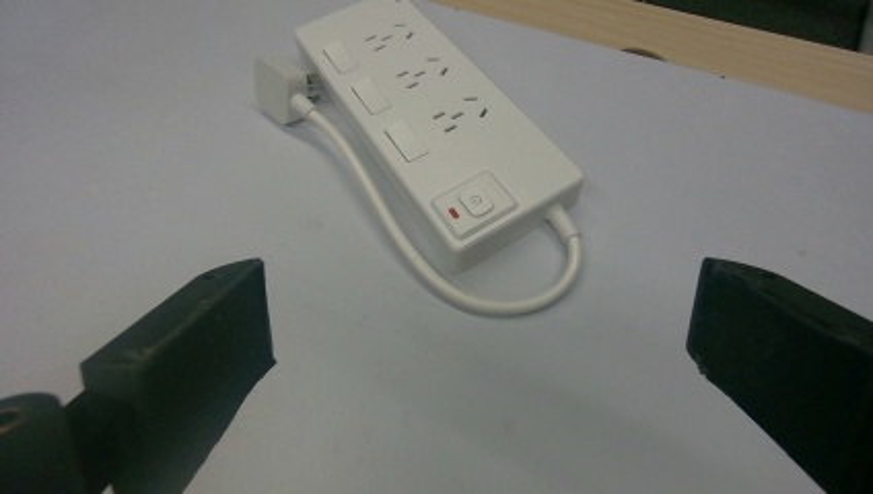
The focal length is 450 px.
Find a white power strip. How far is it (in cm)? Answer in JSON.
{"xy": [480, 173], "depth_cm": 24.4}
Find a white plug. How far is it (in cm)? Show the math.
Pixel: (283, 81)
Edges: (285, 58), (285, 124)
Size in the image = 124 − 58 = 66 px
Physical size ≈ 4.1 cm
Distance = focal length × physical size / size in the image = 450 × 4.1 / 66 = 28.0 cm
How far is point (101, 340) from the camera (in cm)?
23.8
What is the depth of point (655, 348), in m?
0.219
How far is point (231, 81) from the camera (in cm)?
32.8
